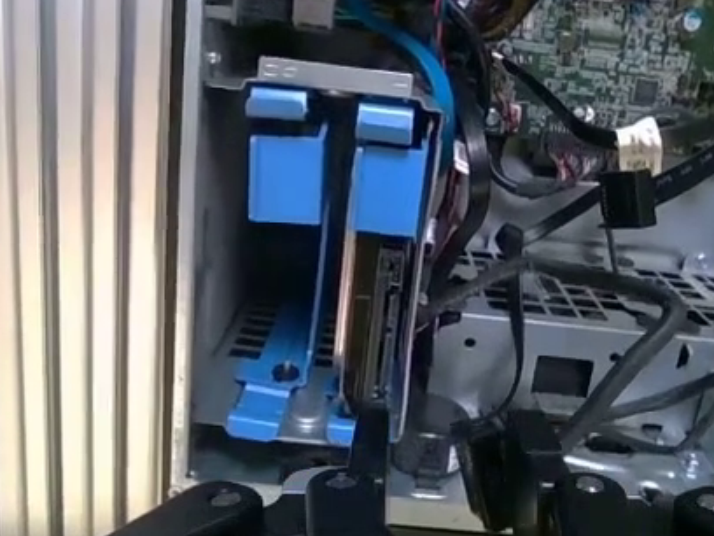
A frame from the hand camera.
grip width for the black plug at x=630, y=202:
0.013 m
foreground pick, the disk at x=380, y=321 vs the black plug at x=630, y=202:
the black plug
